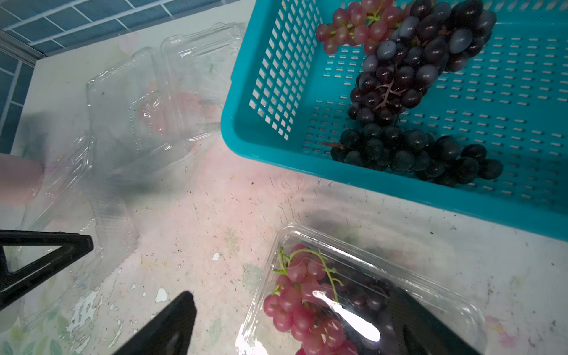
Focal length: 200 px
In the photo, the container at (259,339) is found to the left of the gripper.
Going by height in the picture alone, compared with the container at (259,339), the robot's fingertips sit higher.
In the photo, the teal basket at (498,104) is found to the right of the gripper.
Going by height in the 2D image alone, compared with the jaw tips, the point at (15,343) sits lower.
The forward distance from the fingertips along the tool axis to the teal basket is 0.163 meters.
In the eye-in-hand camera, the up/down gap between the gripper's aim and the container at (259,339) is 0.177 meters down.
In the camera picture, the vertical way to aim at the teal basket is up.
